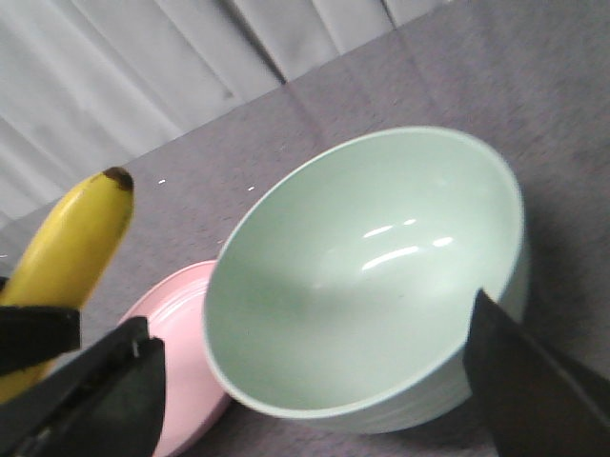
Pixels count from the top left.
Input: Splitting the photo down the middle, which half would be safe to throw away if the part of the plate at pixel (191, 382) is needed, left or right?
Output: right
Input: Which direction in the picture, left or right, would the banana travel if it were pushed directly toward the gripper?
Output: right
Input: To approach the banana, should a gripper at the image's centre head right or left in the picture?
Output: left
